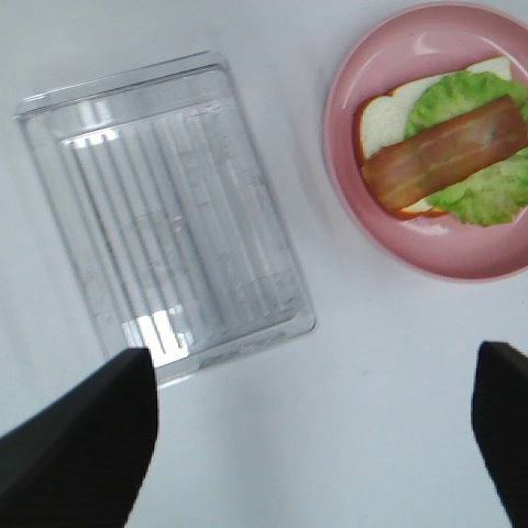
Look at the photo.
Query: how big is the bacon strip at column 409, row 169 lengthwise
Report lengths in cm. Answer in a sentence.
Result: From one end to the other, the bacon strip at column 409, row 169 is roughly 12.3 centimeters.
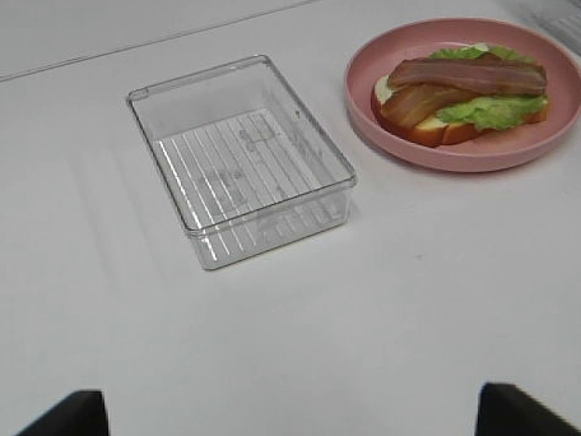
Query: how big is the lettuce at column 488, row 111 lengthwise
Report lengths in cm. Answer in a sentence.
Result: From one end to the other, the lettuce at column 488, row 111 is roughly 8.9 centimeters.
